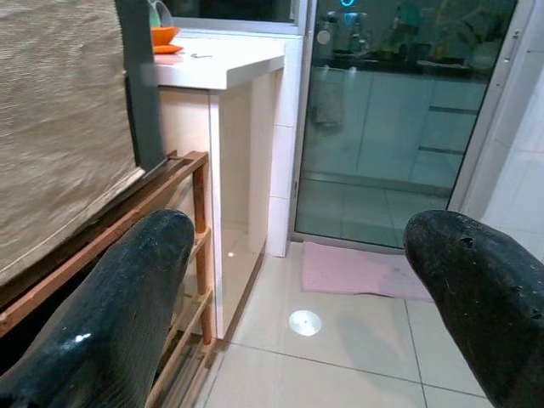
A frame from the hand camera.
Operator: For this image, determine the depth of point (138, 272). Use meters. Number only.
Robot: 0.068
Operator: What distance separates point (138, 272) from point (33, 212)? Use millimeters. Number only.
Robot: 338
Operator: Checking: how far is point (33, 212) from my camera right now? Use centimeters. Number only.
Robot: 33.5
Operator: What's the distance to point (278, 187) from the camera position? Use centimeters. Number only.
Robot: 125.8
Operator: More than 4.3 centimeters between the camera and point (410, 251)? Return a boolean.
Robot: True
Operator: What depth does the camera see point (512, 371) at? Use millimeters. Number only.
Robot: 65
